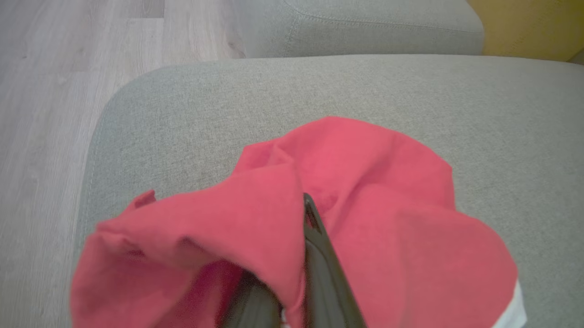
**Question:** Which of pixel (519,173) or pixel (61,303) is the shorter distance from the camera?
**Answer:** pixel (519,173)

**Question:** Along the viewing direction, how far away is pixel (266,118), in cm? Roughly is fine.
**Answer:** 24cm

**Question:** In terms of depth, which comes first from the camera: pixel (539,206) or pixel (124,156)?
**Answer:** pixel (124,156)

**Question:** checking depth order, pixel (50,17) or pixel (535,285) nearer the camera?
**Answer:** pixel (535,285)

